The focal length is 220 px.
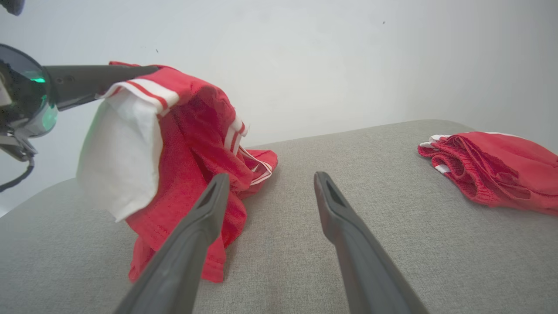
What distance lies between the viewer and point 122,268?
242 mm

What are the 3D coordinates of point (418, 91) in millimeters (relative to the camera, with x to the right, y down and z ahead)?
(387, -229, 586)

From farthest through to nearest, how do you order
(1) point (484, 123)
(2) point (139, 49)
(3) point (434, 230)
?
(1) point (484, 123) > (2) point (139, 49) > (3) point (434, 230)

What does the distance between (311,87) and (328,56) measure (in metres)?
0.09

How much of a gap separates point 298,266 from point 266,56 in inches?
20.86

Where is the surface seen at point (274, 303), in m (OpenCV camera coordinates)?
(-0.005, 0.115, 0.188)

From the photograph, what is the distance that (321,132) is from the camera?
0.65 metres

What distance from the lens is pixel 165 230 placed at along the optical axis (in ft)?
0.62

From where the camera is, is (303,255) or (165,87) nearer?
(165,87)

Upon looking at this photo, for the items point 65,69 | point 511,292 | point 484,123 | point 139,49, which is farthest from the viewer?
point 484,123

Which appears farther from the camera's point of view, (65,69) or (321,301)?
(321,301)

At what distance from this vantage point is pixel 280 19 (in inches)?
20.28

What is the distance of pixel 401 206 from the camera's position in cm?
24.9

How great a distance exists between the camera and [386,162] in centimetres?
32.9

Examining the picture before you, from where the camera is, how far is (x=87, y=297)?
21.9 centimetres

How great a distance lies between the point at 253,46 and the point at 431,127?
1.505 feet

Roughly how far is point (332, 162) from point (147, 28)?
581 mm

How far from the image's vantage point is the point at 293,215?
26.4 cm

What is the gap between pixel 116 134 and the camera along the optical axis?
16.1 centimetres

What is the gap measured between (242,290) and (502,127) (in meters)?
0.87

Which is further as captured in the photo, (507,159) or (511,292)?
(507,159)

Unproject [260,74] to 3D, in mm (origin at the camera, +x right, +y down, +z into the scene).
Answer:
(-53, -268, 576)

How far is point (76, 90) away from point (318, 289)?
24.4 cm
